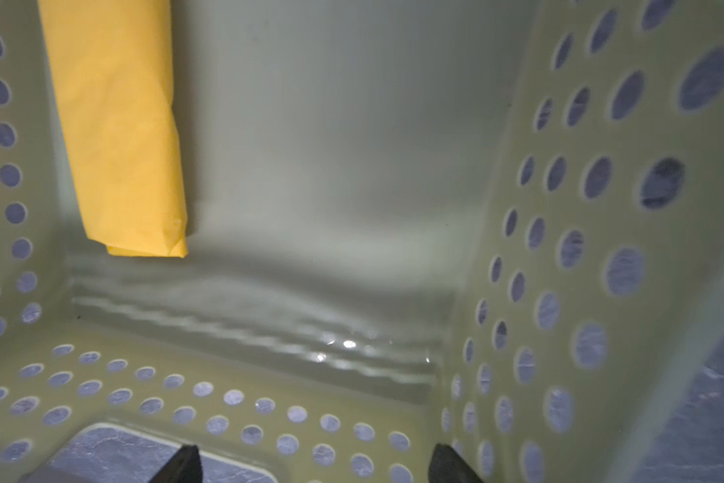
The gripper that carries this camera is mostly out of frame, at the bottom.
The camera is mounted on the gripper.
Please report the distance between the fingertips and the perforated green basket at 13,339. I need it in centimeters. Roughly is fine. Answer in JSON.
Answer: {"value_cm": 15}
